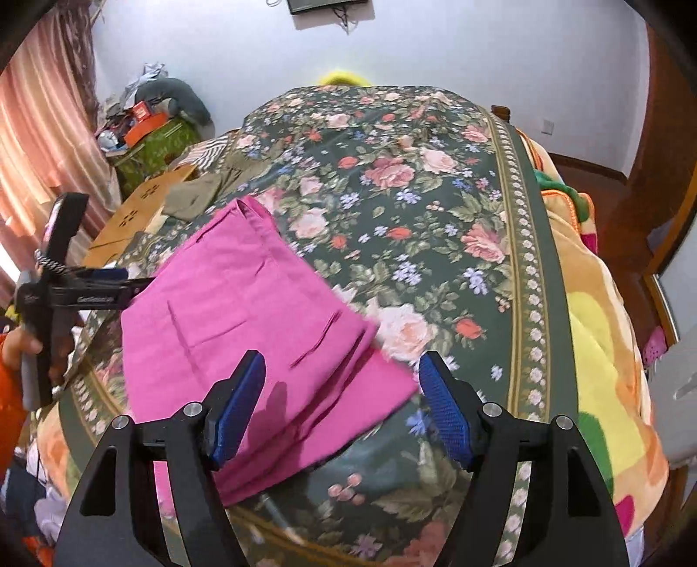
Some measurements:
<question>I'd like to know how much farther the floral bed cover at (436, 218) is than the surface at (261, 327) from where the camera is. (in millimeters)</question>
<answer>100mm</answer>
<question>how far behind the surface at (318, 508), depth-wise, is the surface at (400, 431) (millimeters)?</question>
<answer>33mm</answer>
<question>I'd like the distance from the camera to the surface at (269, 267). (in millimeters)</question>
<answer>205mm</answer>
